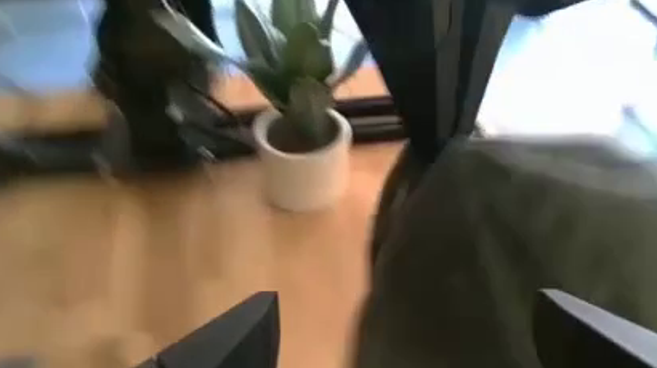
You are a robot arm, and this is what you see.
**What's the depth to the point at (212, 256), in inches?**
20

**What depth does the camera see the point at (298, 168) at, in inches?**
21

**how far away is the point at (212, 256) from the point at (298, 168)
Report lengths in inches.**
5

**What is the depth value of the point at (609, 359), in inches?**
3

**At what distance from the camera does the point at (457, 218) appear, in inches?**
6

